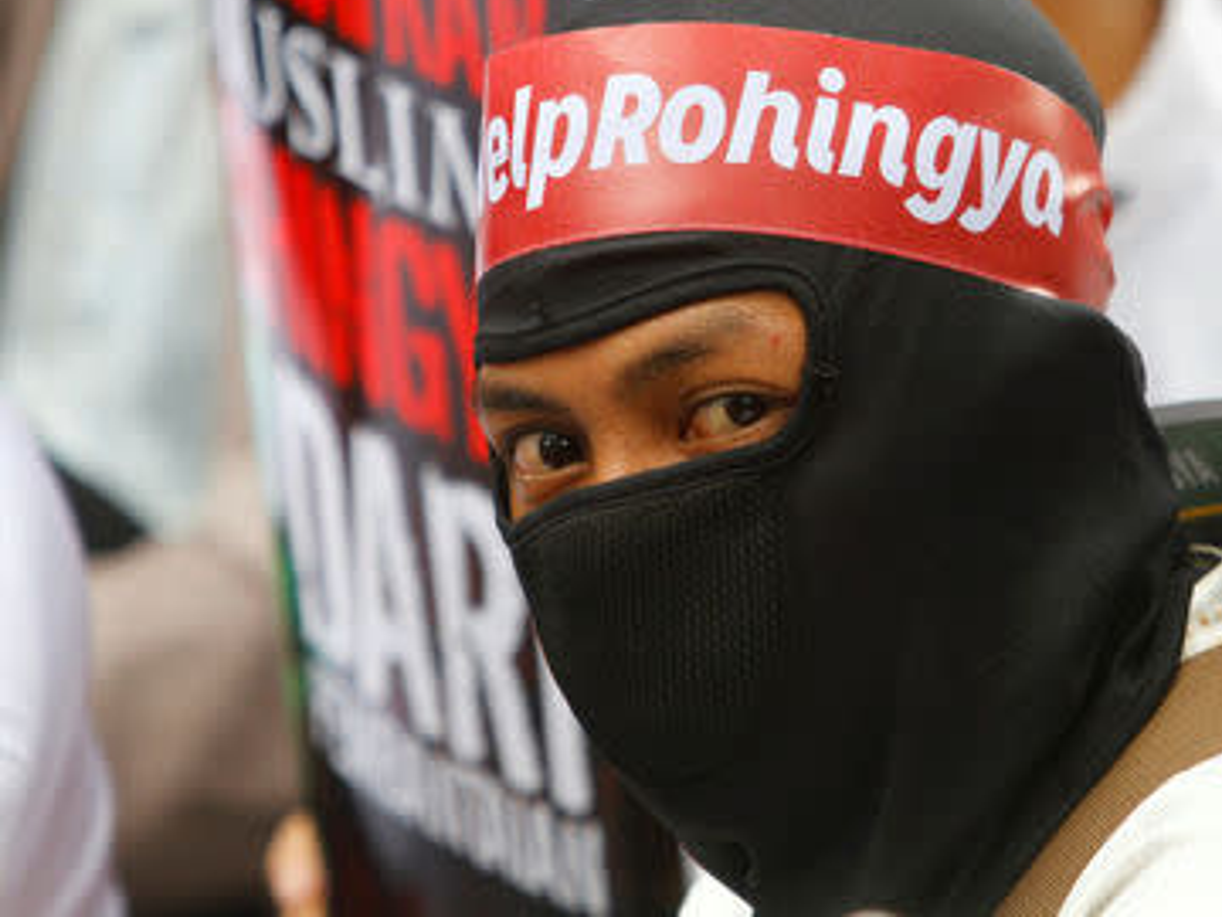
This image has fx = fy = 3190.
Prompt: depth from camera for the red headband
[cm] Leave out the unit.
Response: 91.7

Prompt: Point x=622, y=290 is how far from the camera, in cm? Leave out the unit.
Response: 91.8

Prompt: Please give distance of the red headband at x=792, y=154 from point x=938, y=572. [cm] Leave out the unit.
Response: 12.9

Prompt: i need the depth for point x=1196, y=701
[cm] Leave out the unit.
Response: 91.0

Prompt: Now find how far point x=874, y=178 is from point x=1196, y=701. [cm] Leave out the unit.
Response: 17.6

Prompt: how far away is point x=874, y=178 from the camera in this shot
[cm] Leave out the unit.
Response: 92.1

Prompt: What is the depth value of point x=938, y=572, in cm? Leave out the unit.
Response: 93.0

